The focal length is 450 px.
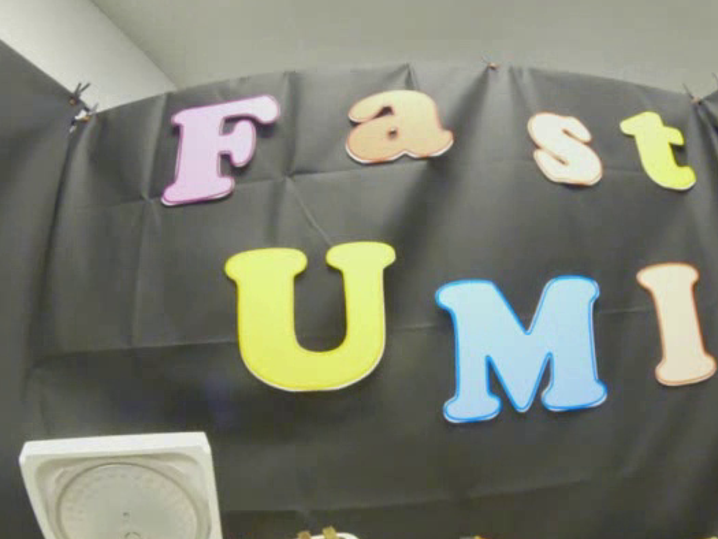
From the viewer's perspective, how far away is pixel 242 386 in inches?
35.24

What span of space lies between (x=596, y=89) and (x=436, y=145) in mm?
599

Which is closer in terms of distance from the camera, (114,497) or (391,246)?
(114,497)

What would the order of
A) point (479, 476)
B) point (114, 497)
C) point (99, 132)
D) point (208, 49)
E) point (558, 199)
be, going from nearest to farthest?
point (114, 497), point (479, 476), point (558, 199), point (99, 132), point (208, 49)

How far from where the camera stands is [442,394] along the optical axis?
870mm

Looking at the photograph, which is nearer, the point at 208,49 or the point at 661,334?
the point at 661,334

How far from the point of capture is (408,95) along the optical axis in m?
1.116

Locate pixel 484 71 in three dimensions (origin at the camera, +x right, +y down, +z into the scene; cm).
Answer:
(35.8, -68.1, 113.8)

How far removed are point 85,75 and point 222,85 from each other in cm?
125.9

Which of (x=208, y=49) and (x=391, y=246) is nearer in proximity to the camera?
(x=391, y=246)

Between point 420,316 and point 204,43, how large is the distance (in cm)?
255.7

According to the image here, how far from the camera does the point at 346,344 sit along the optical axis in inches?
35.82

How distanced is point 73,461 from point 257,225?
729mm

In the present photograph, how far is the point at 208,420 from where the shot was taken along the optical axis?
2.857ft

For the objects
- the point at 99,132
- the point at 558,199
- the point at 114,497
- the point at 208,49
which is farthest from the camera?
the point at 208,49

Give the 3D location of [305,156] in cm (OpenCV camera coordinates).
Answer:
(-13.4, -33.2, 108.2)

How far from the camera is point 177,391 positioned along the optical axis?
891 mm

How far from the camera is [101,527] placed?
1.441ft

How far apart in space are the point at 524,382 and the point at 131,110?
142.5 centimetres

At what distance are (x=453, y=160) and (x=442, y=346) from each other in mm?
514

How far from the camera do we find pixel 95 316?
948 millimetres

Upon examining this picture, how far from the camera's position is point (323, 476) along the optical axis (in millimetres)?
830

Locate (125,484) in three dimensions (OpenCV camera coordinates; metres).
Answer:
(-0.327, 0.317, 0.465)
